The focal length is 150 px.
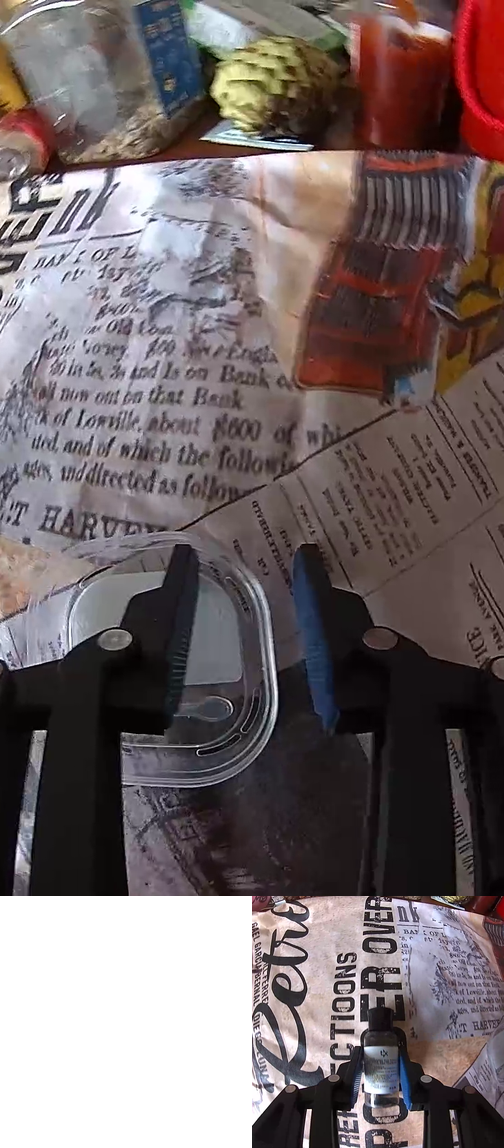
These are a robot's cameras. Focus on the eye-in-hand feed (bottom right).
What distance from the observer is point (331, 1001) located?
0.136m

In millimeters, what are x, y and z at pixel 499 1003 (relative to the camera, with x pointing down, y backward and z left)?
(-20, -135, -150)

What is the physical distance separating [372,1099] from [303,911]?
0.239 metres

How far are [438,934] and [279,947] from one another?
22.1 centimetres

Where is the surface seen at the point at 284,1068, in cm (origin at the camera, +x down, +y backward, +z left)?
(4.8, -12.1, 9.4)

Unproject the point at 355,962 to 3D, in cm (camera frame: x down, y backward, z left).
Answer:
(-6.2, -14.6, 2.4)

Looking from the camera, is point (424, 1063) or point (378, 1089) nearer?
point (378, 1089)

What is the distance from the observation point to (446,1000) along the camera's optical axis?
0.136 meters

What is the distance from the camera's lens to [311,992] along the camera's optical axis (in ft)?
0.454

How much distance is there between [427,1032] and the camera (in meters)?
0.129

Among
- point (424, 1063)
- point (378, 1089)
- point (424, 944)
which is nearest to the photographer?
point (378, 1089)

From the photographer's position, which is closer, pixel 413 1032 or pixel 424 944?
pixel 413 1032

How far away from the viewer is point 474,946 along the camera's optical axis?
15.6 cm

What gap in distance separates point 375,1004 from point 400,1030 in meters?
0.033

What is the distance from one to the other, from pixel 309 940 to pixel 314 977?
0.063m

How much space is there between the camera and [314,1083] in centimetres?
11.9

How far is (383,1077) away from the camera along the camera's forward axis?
10.3cm

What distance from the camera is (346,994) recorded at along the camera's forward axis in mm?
138

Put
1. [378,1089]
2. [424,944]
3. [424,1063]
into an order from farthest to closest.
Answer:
[424,944]
[424,1063]
[378,1089]

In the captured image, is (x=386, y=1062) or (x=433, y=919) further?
(x=433, y=919)

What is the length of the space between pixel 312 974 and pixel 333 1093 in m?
0.125

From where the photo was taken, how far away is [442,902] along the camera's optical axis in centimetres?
18.4
